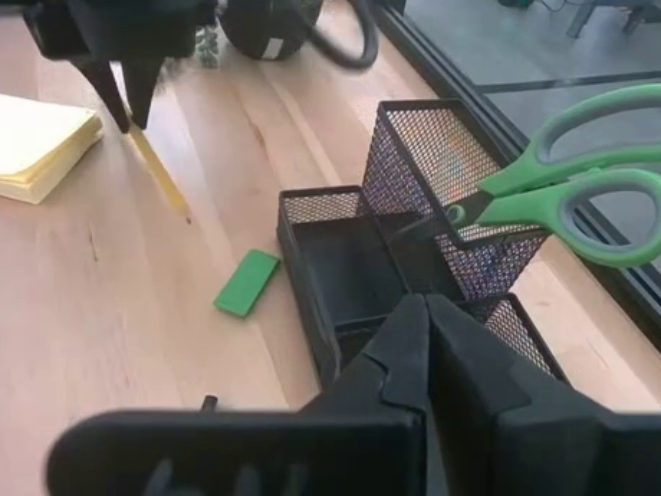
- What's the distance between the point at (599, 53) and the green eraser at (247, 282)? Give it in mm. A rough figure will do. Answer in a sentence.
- I get 3236 mm.
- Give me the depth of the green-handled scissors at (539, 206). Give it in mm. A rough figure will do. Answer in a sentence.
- It's 202 mm away.
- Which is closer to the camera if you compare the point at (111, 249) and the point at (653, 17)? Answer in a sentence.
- The point at (111, 249) is nearer the lens.
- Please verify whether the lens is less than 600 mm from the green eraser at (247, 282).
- yes
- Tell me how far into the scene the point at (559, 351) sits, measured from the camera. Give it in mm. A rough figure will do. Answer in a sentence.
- The point at (559, 351) sits about 282 mm away.
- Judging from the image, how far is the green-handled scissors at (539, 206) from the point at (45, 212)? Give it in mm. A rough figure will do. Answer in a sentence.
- It comes to 282 mm.
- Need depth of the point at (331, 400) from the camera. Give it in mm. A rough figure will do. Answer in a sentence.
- I'd estimate 62 mm.
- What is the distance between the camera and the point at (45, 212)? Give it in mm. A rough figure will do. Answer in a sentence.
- It's about 300 mm away.
